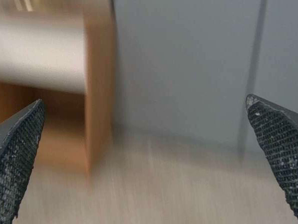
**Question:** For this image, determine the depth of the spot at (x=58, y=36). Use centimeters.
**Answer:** 71.7

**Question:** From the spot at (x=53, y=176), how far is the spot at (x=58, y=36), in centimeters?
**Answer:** 37.7

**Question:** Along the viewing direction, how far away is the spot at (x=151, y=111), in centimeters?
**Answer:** 105.8

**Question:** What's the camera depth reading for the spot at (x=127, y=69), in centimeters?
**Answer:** 103.0

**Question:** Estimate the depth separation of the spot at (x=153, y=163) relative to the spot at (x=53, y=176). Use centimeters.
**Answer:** 15.4

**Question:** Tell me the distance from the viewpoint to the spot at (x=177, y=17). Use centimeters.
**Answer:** 93.0

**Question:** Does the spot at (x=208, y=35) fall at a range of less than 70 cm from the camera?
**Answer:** no

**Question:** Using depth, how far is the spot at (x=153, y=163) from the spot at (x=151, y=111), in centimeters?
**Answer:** 16.5

